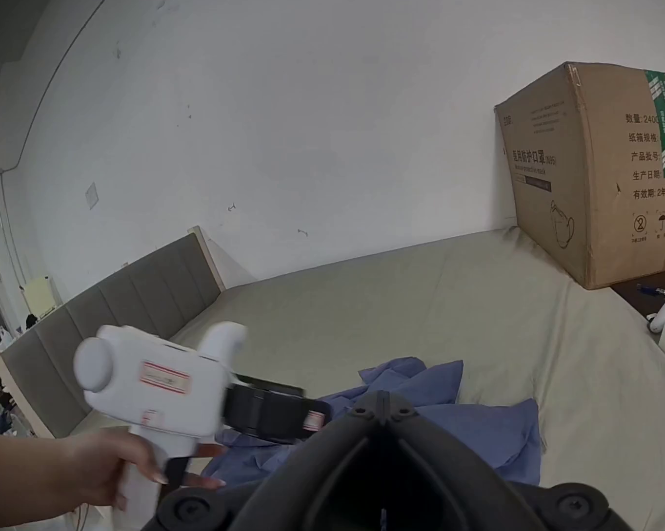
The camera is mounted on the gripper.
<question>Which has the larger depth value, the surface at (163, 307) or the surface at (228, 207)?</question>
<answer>surface at (228, 207)</answer>
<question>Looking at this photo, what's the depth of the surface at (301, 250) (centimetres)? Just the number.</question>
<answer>131.6</answer>
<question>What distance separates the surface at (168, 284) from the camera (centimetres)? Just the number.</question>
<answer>117.4</answer>
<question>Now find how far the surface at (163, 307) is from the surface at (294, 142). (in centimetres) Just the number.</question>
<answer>93.1</answer>
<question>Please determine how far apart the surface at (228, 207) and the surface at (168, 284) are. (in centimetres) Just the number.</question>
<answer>47.6</answer>
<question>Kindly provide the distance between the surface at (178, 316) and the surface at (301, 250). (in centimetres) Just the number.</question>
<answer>67.1</answer>
